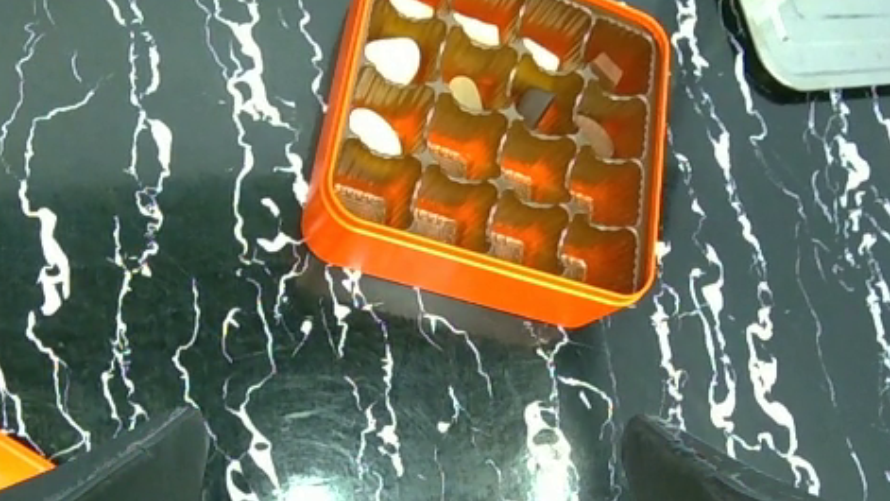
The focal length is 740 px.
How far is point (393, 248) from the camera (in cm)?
36.0
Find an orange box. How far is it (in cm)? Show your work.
Location: (499, 27)
Endpoints: (333, 81), (661, 170)
Span in the image = √((661 − 333)² + (170 − 81)²) = 340 px
Real span ≈ 18.8 cm
Distance from the camera = focal length × real span / span in the image = 740 × 18.8 / 340 = 40.9 cm
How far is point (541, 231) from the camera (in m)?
0.422
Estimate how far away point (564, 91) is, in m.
0.430
